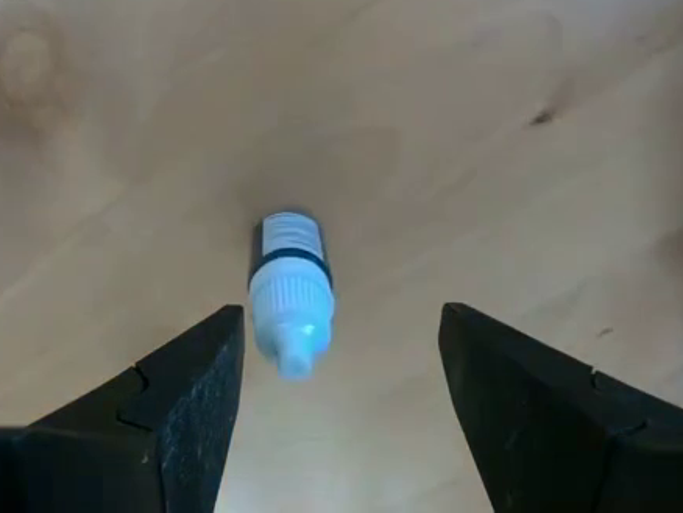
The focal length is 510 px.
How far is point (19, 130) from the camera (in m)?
0.117
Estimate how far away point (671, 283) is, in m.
0.143
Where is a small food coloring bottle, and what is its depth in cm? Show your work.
Position in the image: (290, 287)
Opposite edges: (250, 294), (334, 294)
Size in pixels = 334 - 250 = 84 px
Physical size: about 1.7 cm
Depth = focal length * physical size / size in pixels = 510 * 1.7 / 84 = 10.3 cm
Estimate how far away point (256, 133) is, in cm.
12.0
